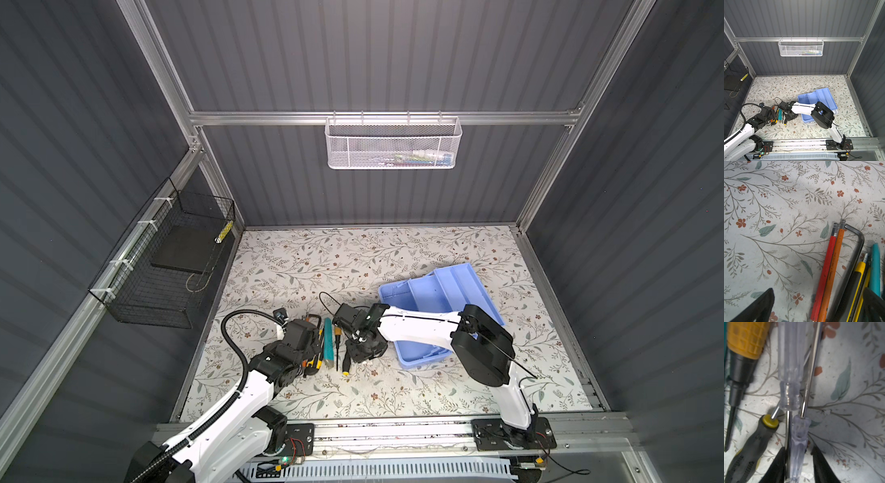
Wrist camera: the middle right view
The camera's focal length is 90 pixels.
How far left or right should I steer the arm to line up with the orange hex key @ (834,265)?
29 millimeters right or so.
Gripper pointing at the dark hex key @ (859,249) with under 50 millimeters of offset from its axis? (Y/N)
N.
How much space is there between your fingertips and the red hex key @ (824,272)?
Around 59 millimeters, I'd say.
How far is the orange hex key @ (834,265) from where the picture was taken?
155 millimeters or so.
